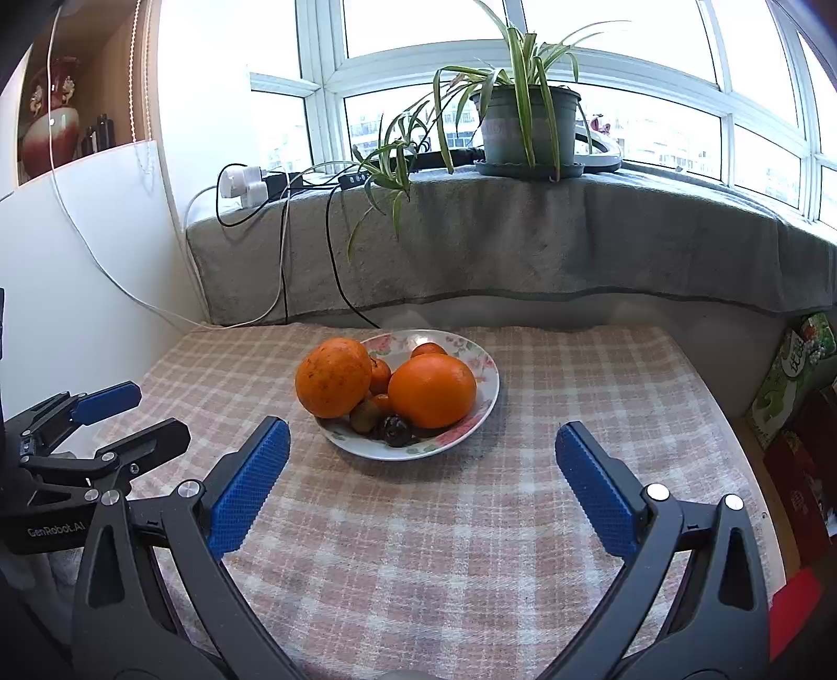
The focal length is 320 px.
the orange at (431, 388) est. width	2.9 inches.
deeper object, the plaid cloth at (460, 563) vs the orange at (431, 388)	The orange.
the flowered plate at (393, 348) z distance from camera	14.4 inches.
